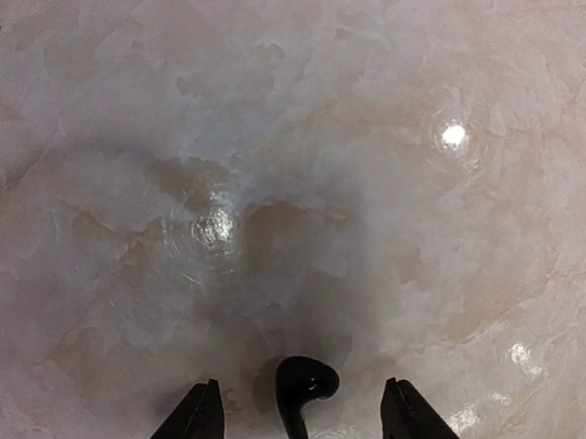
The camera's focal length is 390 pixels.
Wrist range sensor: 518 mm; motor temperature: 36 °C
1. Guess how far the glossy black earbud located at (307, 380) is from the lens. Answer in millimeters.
Depth: 104 mm.
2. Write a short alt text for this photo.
A glossy black object with a rounded head and a thin stem lies on a shiny, marbled surface near a robot's gripper.
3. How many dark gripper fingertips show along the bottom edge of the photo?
Two dark gripper fingertips show along the bottom edge.
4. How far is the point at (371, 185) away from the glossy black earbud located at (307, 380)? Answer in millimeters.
It's about 62 mm.
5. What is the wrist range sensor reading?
518 mm
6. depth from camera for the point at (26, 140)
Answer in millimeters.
110 mm or so.
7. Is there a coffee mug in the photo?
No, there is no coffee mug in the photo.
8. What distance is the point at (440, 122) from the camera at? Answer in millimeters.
About 122 mm from the camera.
